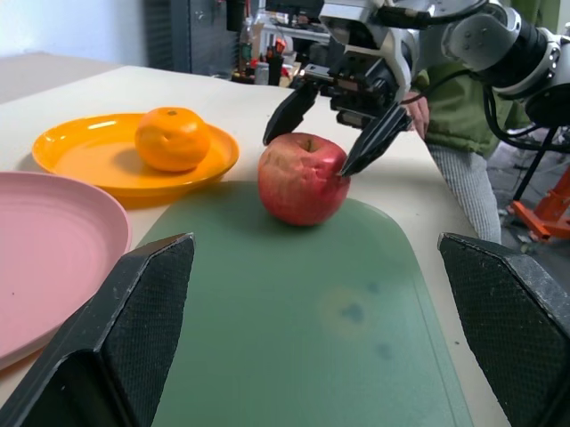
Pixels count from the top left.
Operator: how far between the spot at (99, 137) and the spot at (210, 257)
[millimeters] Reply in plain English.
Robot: Measured point to point, the spot at (99, 137) and the spot at (210, 257) are 242 millimeters apart.
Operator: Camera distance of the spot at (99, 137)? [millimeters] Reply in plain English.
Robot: In this image, the depth of the spot at (99, 137) is roughly 395 millimeters.
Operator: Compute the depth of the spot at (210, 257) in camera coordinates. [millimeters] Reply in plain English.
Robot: The spot at (210, 257) lies at roughly 254 millimeters from the camera.
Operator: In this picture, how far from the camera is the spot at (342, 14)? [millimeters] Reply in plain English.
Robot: The picture puts the spot at (342, 14) at a depth of 258 millimeters.
